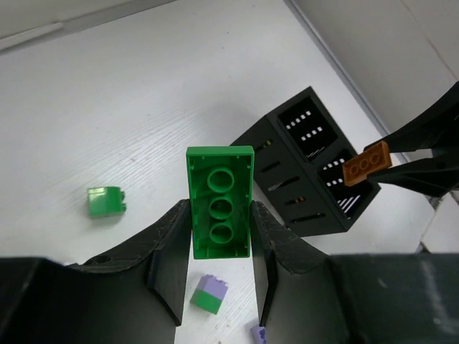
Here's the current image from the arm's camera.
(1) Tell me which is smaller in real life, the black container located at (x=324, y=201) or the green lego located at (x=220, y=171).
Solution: the green lego
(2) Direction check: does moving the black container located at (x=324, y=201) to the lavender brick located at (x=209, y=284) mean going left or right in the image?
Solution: left
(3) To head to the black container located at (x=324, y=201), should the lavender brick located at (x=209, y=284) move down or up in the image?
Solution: up
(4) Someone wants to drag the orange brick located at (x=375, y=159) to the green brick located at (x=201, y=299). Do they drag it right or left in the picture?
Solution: left
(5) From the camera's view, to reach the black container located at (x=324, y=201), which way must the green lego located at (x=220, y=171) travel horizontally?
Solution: right
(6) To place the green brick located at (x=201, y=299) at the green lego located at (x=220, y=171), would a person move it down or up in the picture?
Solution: up
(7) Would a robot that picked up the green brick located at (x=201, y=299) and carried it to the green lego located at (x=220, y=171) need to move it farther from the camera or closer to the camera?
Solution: closer
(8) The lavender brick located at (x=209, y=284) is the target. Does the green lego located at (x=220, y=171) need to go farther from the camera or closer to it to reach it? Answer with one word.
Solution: farther
